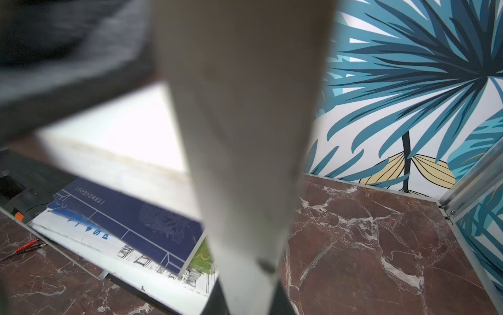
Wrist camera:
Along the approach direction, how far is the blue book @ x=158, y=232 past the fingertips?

Looks like 6.0 cm.

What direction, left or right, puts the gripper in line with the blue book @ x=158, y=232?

The answer is left.

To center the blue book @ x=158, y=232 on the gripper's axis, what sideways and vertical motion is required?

It's 8.9 cm to the left and 5.3 cm down.

